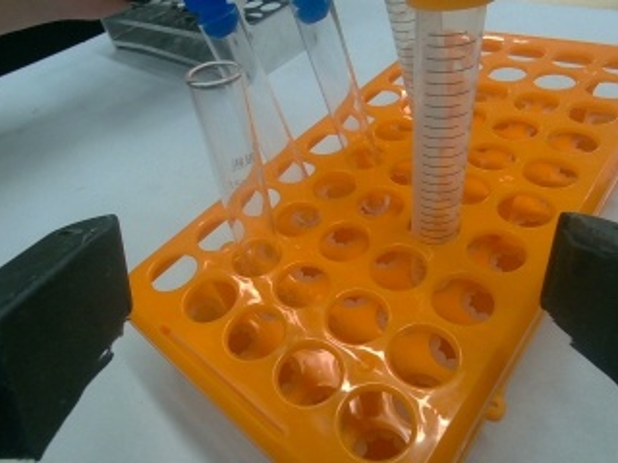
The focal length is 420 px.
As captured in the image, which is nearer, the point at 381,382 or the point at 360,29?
the point at 381,382

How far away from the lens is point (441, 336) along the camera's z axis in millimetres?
121

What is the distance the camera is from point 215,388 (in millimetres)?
120

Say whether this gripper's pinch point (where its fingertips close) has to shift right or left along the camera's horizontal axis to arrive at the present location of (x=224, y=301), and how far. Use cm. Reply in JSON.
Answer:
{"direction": "left", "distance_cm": 3.7}

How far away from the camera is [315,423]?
10.7 cm

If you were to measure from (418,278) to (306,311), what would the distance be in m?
0.040

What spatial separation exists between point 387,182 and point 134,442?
143mm

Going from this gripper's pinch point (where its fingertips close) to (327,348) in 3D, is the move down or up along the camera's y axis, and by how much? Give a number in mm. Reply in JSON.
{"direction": "down", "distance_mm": 28}

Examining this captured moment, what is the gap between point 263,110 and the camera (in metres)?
0.164

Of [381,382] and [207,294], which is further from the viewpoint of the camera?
[207,294]

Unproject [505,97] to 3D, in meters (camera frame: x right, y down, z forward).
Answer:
(0.092, -0.063, 0.196)

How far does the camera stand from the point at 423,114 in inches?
4.65

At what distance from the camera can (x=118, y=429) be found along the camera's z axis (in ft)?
0.550

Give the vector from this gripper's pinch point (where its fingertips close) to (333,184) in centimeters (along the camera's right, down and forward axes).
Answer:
(0.3, -2.7, 6.7)

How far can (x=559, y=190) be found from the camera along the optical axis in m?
0.149

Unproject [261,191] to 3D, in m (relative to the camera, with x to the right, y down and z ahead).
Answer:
(-0.015, -0.013, 0.136)

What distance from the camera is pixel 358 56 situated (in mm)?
367

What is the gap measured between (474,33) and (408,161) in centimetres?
8.0

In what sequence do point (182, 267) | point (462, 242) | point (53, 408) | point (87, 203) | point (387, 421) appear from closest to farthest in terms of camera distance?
1. point (53, 408)
2. point (387, 421)
3. point (462, 242)
4. point (182, 267)
5. point (87, 203)

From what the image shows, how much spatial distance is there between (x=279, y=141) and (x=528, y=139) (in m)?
0.102

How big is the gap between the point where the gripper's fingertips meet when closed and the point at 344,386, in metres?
0.035

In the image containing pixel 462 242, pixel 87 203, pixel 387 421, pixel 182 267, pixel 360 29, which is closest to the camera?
pixel 387 421

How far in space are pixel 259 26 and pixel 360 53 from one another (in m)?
0.090

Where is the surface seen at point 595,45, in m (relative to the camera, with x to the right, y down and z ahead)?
(0.146, -0.095, 0.213)

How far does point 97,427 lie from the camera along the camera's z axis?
6.68 inches

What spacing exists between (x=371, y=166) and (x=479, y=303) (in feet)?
0.244
